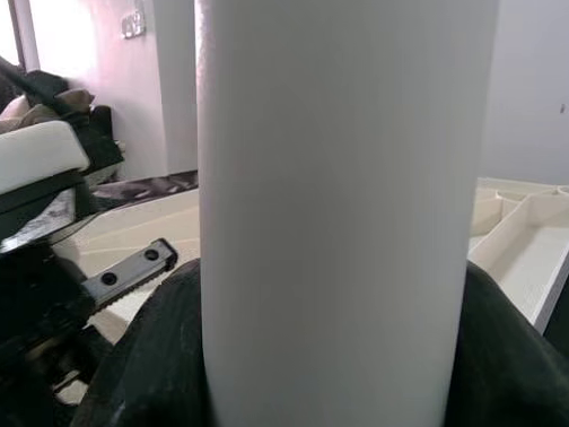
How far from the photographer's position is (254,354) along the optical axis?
0.06 metres

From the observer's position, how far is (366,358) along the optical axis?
0.185 feet

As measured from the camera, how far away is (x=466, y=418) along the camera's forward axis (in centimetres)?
6.1

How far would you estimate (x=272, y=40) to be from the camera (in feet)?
0.18

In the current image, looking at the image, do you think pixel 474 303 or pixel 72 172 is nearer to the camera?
pixel 474 303

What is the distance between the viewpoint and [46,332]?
0.12 meters

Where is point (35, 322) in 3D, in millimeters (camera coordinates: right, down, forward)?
(-67, 29, 119)

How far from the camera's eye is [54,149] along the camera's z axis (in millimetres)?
116

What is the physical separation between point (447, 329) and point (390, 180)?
0.87 inches

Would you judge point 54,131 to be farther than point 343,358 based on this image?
Yes

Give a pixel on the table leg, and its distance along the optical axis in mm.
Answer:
(349,232), 56 mm

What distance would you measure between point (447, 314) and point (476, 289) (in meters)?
0.01

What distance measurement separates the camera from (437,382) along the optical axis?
0.06m

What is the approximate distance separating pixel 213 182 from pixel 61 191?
0.07 m

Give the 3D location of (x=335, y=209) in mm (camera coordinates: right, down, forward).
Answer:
(6, 0, 56)

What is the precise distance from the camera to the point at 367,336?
56 mm

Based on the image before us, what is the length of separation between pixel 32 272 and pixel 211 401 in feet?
0.29
